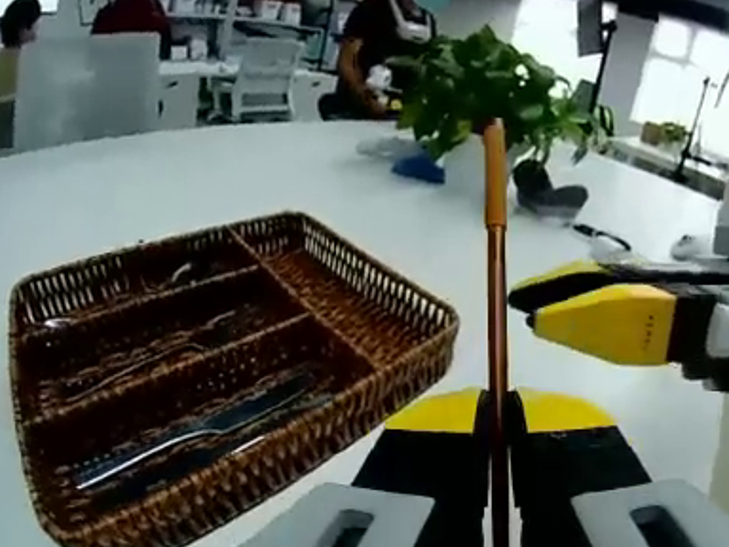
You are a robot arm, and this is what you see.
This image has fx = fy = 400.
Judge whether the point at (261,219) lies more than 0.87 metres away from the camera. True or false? False.
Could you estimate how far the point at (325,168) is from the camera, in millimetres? 788 millimetres.
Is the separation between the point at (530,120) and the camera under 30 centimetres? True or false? False.
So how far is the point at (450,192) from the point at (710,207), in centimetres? 108.3 centimetres.
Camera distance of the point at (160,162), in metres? 0.713 metres.
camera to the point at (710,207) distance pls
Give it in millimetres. 1022 millimetres.
